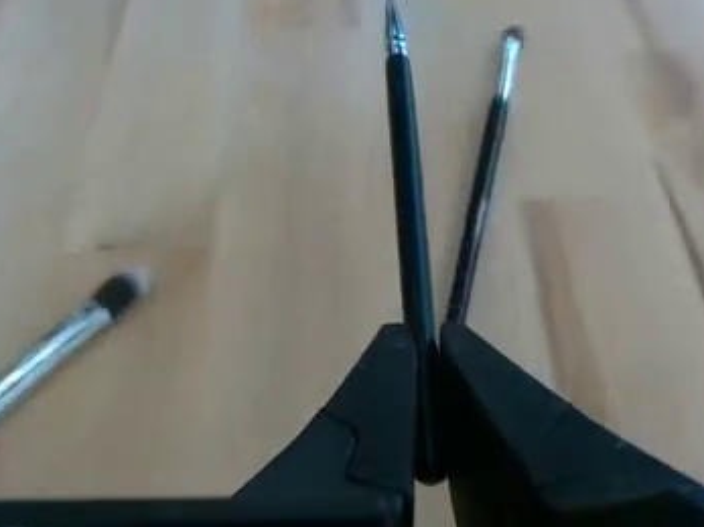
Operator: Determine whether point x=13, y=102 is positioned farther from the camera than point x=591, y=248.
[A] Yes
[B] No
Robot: A
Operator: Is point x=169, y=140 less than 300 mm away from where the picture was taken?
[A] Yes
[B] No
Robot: A
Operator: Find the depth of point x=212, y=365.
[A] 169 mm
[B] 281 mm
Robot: A
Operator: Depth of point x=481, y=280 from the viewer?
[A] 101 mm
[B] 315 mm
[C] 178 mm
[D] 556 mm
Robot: C
